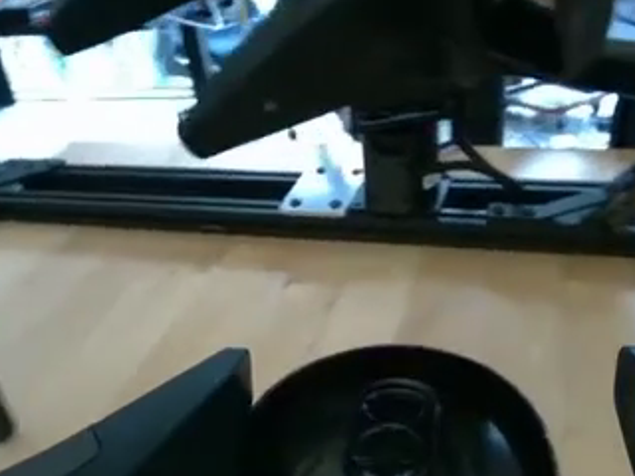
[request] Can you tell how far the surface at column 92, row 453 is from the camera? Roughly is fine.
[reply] 7 cm
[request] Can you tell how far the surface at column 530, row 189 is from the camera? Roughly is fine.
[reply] 46 cm
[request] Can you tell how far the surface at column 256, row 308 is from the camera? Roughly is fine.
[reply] 41 cm
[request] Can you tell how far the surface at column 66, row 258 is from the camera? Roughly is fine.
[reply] 49 cm
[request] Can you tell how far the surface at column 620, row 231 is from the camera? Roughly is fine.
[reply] 40 cm
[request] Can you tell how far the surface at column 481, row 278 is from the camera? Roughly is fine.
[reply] 41 cm
